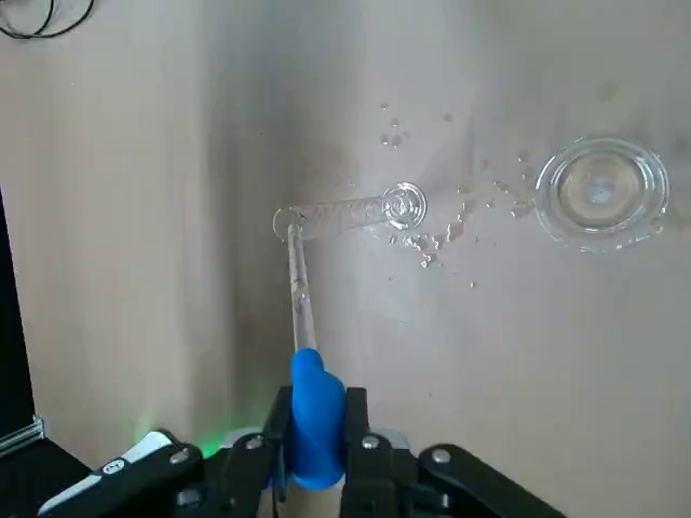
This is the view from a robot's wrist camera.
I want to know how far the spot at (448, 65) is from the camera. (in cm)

Approx. 48.2 centimetres

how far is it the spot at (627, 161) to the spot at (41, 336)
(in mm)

Approx. 1429 millimetres

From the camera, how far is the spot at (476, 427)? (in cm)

Approx. 54.3 centimetres

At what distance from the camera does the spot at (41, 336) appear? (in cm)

Approx. 119.1 centimetres

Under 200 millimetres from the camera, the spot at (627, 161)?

No

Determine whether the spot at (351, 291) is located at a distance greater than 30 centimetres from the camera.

Yes

